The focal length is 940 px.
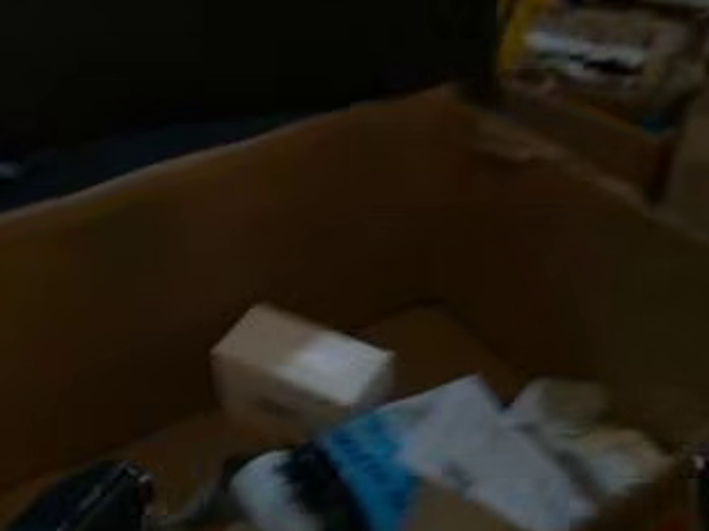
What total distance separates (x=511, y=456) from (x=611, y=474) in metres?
0.057

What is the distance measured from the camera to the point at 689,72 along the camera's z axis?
47.63 inches

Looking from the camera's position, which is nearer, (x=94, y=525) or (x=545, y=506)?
(x=94, y=525)

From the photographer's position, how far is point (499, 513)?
1.479ft

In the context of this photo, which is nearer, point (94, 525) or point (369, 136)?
point (94, 525)

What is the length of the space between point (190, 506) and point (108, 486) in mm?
436

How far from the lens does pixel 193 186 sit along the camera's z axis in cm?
52.9

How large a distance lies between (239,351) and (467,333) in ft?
0.608

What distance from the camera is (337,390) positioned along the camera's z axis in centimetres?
52.5

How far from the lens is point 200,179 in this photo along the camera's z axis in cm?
53.0

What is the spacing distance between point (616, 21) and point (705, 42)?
133 millimetres

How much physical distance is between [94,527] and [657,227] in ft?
1.474

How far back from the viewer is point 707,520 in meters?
0.108

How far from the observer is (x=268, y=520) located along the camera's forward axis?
441 millimetres

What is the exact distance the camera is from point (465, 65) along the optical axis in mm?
624

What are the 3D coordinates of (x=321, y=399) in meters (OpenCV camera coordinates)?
(-0.018, 0.076, 0.524)

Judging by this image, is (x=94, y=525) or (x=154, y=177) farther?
(x=154, y=177)

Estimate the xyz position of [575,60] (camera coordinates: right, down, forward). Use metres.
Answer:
(0.279, -0.256, 1.213)

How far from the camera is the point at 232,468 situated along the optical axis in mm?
532

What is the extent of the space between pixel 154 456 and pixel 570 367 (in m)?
0.267

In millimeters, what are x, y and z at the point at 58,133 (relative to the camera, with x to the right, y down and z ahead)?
(-170, -74, 548)
